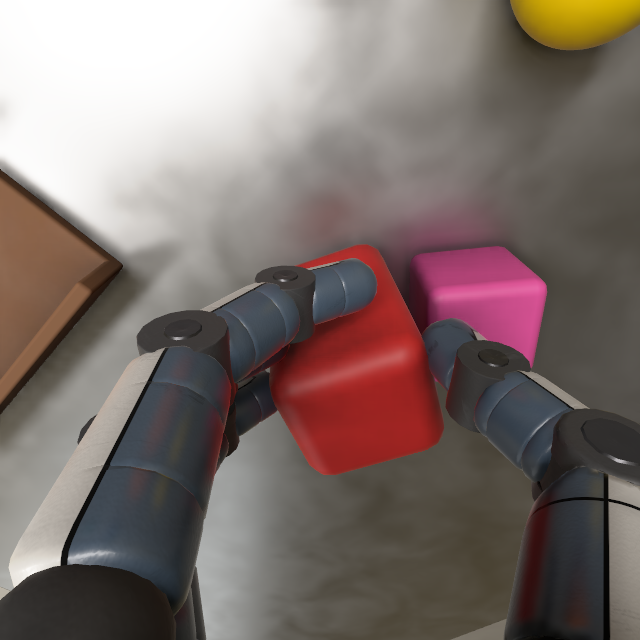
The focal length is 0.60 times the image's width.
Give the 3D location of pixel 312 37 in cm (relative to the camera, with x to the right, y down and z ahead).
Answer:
(-0.3, -11.5, 16.0)

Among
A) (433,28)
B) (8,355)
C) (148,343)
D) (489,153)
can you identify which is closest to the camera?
(148,343)

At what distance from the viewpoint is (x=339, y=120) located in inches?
6.90

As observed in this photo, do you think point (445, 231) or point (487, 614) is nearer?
point (445, 231)

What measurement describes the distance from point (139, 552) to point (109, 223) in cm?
19.4

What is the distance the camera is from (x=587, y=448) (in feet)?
0.263

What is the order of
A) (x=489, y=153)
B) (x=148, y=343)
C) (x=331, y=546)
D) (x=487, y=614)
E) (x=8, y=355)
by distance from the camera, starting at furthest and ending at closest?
(x=487, y=614), (x=331, y=546), (x=8, y=355), (x=489, y=153), (x=148, y=343)

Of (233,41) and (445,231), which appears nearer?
(233,41)

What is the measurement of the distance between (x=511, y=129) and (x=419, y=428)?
0.455ft

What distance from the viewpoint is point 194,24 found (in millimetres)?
159

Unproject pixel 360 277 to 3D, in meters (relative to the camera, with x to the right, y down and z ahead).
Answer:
(0.011, -0.012, 0.111)

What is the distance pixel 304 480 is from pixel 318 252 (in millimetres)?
179

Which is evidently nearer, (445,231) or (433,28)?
(433,28)

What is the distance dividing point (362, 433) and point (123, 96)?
173 mm

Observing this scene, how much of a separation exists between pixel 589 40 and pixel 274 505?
32.4cm

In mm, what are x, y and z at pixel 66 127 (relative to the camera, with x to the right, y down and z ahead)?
(-114, -87, 178)

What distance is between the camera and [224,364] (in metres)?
0.079

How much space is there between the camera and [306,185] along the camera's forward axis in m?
0.189

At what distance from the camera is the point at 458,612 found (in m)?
0.391

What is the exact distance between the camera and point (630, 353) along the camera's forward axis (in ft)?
0.772

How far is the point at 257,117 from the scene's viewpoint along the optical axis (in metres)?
0.175

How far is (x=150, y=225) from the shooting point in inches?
7.87

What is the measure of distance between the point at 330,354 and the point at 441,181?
4.41 inches
